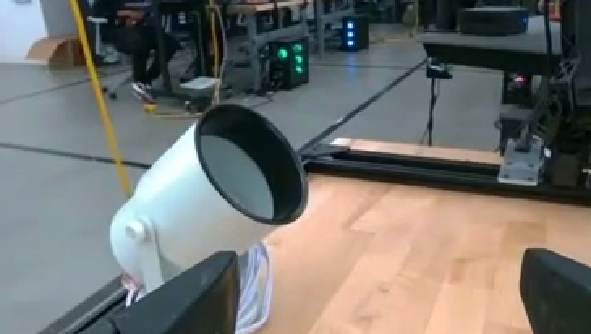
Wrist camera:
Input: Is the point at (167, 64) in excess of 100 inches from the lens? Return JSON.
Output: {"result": true}
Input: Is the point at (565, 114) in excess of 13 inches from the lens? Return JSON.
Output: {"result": true}
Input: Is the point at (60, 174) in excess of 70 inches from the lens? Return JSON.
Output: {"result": true}
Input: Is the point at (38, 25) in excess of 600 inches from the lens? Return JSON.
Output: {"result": false}
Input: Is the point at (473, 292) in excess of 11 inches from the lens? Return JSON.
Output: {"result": true}
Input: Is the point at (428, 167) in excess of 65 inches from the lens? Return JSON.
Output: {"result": false}
